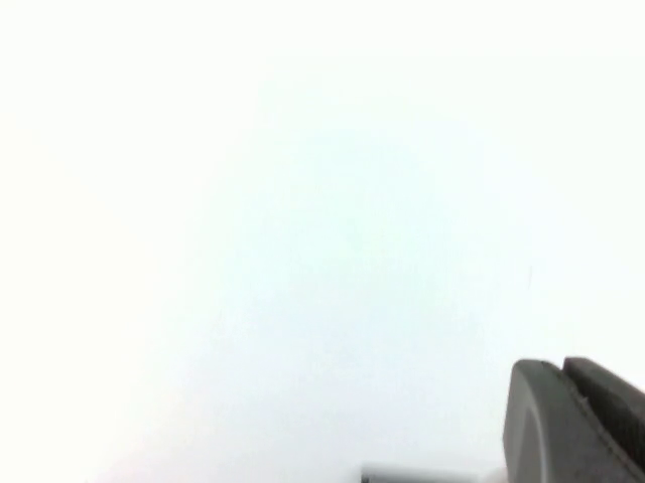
Query: Please report the distance between the lens and point (53, 441). (in metres) A rough figure will do.
Result: That's 0.69 m.
Query: For this image, determine the depth of point (495, 41). (in metres) A rough figure will do.
Result: Estimated at 0.65 m.
Query: Need depth of point (75, 182) from the camera. (in metres) A rough figure will do.
Result: Depth: 0.65 m.
